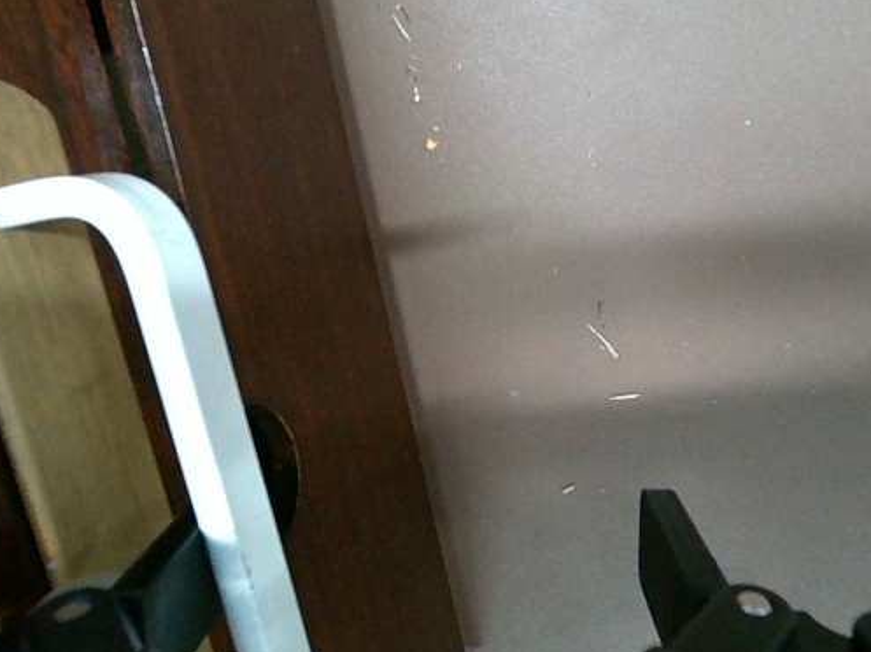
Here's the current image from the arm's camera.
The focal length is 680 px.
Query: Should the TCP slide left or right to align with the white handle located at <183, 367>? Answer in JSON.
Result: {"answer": "left"}
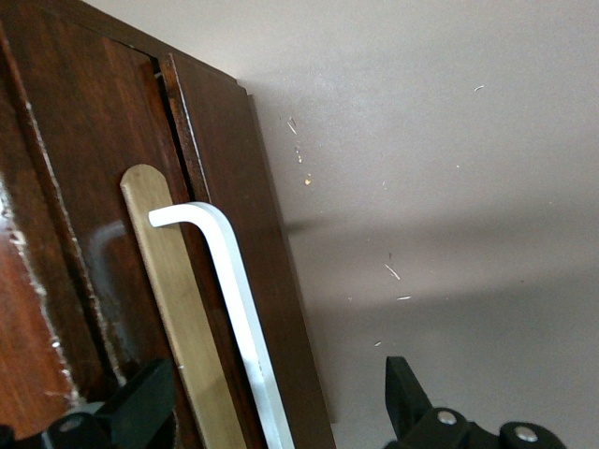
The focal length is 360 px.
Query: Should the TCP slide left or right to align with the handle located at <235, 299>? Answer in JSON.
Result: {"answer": "left"}
